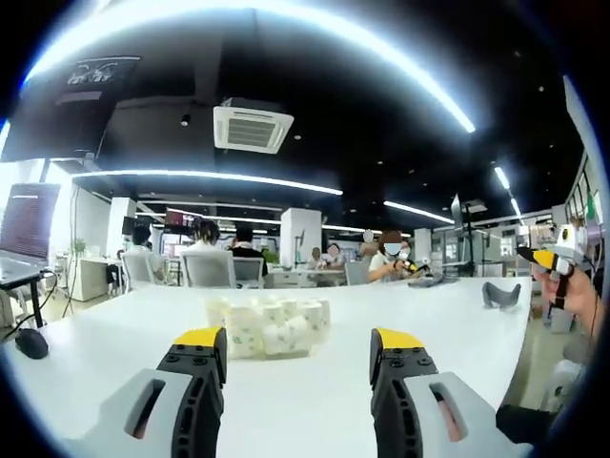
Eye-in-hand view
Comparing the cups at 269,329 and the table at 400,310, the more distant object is the table.
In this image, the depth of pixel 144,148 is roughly 8 ft.
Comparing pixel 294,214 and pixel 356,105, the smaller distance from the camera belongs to pixel 356,105.
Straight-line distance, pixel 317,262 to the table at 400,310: 13 ft.
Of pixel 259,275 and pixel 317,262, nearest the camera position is pixel 259,275.
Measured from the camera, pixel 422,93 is 5 ft away.
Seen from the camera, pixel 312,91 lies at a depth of 6 ft.
